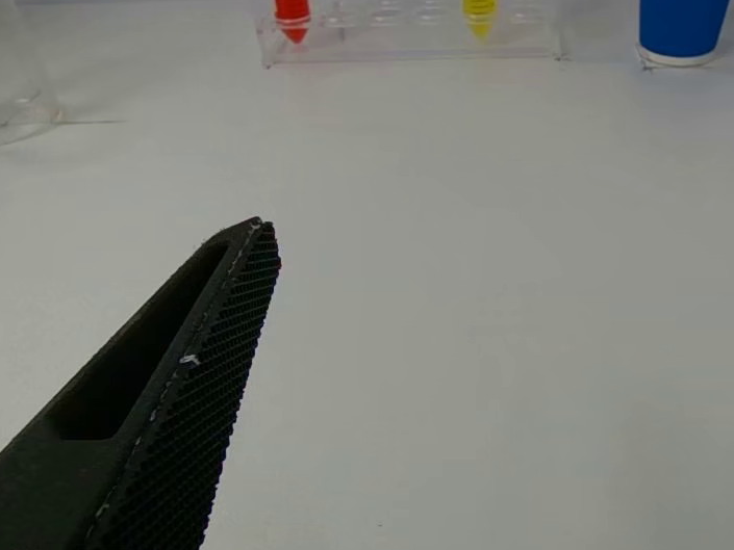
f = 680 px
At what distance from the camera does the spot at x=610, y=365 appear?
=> I'd estimate 273 millimetres.
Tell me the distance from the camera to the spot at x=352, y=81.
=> Its depth is about 517 millimetres.
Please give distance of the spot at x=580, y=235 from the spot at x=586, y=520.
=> I get 162 millimetres.
